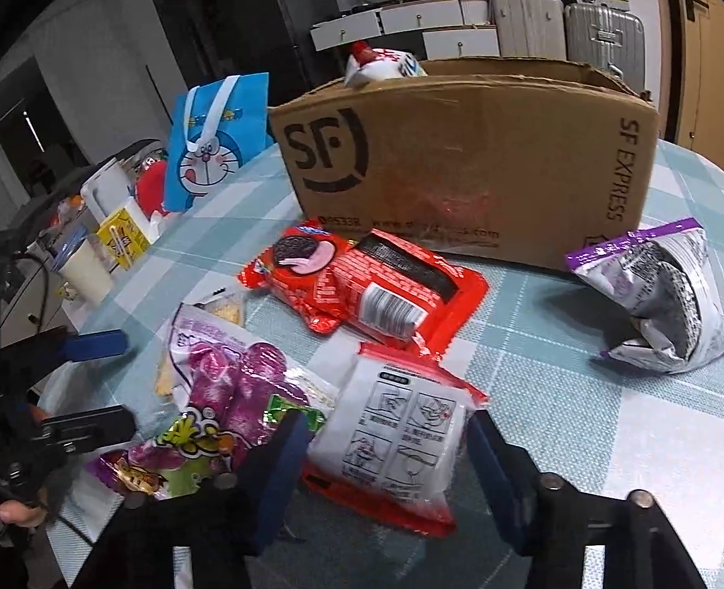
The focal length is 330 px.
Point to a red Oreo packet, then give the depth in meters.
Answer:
[362, 286], 0.168 meters

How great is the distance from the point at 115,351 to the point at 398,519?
0.248m

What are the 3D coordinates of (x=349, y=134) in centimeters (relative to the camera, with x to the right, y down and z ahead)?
(-0.9, -9.2, 17.4)

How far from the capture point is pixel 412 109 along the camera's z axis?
0.147 metres

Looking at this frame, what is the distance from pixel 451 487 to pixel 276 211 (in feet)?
0.923

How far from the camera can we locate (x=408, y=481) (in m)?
0.104

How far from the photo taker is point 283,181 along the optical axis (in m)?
0.374

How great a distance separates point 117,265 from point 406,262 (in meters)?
0.570

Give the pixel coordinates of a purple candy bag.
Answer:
[227, 394]

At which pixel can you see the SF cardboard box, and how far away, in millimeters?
(480, 162), 151 millimeters

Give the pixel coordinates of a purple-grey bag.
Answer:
(663, 297)

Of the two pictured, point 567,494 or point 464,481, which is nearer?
point 567,494

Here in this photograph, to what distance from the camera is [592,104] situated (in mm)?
99

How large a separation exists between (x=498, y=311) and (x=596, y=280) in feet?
0.186

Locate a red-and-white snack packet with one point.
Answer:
(399, 443)

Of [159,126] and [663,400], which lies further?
[159,126]

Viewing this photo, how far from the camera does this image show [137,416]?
19.4 centimetres

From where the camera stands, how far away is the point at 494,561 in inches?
3.52

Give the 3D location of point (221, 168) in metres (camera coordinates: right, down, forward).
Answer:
(-0.271, -0.247, 0.565)

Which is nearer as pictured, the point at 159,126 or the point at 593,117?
the point at 593,117

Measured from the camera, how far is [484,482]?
0.086 m

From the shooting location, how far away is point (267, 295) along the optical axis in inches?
8.61
